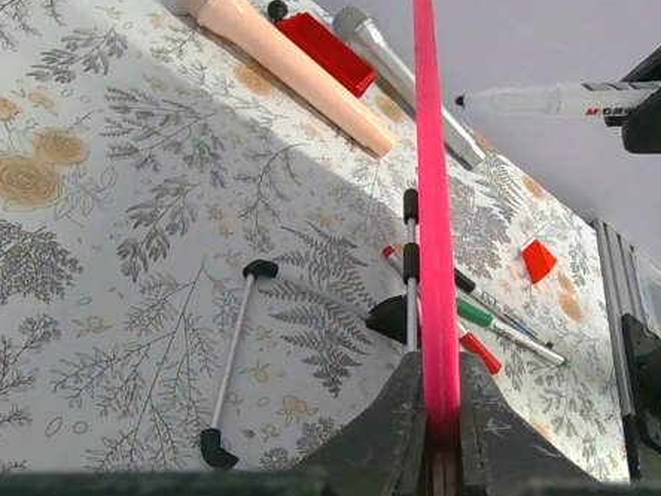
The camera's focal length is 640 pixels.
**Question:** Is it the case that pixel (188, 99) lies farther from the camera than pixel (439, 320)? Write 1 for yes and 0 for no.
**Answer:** 1

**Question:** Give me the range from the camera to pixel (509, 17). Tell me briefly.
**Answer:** The camera is 78.4 centimeters from pixel (509, 17).

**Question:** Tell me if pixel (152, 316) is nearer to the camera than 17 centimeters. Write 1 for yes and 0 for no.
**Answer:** 0

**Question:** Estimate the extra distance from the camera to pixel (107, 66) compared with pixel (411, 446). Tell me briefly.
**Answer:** 42.8 centimeters more distance.

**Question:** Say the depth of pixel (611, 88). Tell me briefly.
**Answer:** It's roughly 18.6 centimeters from the lens.

